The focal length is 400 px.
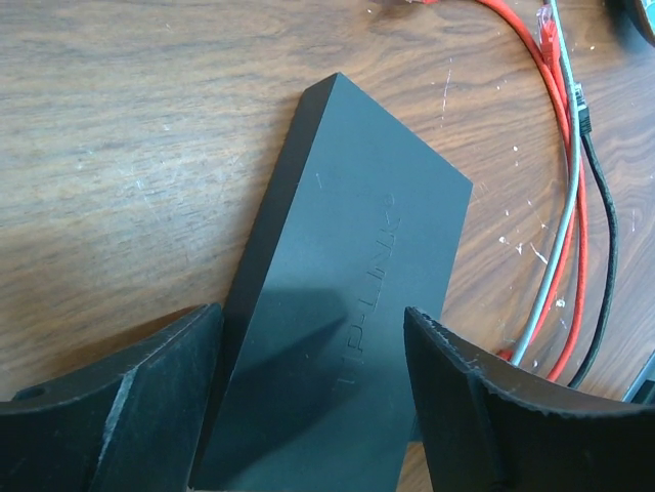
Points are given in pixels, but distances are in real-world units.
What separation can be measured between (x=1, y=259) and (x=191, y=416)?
72 mm

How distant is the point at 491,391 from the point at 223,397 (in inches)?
3.53

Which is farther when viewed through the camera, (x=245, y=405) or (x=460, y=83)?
(x=460, y=83)

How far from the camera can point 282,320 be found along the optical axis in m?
0.144

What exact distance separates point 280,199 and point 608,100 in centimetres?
39.9

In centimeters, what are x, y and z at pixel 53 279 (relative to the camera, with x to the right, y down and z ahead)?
(-8.8, 0.9, 12.3)

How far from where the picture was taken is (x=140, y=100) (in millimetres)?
138

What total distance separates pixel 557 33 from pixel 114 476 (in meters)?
0.363

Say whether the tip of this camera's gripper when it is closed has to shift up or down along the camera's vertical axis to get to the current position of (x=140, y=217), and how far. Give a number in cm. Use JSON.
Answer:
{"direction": "up", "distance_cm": 3.5}

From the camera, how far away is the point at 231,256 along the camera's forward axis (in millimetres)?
159

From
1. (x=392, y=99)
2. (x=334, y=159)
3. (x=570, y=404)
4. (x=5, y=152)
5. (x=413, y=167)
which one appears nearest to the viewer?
(x=570, y=404)

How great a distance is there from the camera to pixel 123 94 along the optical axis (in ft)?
0.441

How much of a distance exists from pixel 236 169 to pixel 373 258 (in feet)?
0.219

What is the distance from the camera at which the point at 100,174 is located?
131 mm

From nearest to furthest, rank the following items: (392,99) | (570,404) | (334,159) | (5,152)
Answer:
1. (570,404)
2. (5,152)
3. (334,159)
4. (392,99)

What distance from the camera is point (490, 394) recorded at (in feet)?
0.241

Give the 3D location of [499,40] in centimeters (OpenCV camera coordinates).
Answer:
(11.4, -14.4, 27.2)

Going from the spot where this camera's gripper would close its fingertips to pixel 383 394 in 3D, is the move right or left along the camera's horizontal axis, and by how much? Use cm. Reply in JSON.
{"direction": "right", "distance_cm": 3.0}

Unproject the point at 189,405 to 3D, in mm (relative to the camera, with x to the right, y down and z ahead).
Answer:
(-41, 44, 113)

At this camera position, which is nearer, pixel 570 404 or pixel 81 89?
pixel 570 404

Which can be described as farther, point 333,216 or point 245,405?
point 333,216

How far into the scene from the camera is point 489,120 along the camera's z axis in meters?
0.265

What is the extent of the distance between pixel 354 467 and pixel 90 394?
0.126 m

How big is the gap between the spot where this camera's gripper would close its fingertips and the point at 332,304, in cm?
1.2

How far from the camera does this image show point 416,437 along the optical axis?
22.0 centimetres

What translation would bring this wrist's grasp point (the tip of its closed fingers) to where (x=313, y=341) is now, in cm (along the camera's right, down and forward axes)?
(0.0, 1.1, 0.4)

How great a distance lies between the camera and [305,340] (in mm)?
150
